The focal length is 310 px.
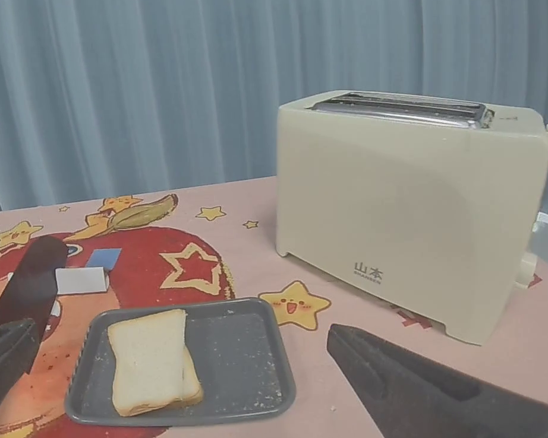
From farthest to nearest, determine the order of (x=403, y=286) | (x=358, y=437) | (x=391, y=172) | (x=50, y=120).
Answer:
(x=50, y=120), (x=403, y=286), (x=391, y=172), (x=358, y=437)

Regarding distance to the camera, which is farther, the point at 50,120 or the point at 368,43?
the point at 368,43

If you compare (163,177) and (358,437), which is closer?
(358,437)

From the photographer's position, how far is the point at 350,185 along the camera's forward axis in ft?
0.836

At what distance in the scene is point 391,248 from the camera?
0.252 metres

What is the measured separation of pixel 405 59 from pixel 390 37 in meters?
0.102

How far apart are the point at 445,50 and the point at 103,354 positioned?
54.37 inches

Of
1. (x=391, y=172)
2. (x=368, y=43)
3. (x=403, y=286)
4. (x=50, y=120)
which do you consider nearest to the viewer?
(x=391, y=172)

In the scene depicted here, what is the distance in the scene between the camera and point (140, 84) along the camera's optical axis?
82.0 centimetres

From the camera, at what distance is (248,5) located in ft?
2.667

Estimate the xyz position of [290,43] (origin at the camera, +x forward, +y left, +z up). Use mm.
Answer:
(907, -78, 552)

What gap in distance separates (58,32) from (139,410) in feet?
3.301

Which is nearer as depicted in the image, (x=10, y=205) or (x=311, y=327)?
(x=311, y=327)

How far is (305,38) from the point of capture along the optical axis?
36.59 inches

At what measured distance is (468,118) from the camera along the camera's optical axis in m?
0.214

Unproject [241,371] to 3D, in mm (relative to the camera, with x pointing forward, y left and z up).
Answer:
(219, 20, -113)

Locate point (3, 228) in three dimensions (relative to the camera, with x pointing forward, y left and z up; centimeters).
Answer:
(37.8, 43.2, -3.1)

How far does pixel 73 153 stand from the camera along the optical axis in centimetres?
87.4

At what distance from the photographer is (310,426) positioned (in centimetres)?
18.9

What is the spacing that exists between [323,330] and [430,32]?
1191 millimetres

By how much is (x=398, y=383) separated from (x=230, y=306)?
0.203 meters

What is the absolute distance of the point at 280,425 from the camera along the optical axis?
18.8cm

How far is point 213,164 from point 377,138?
0.842m
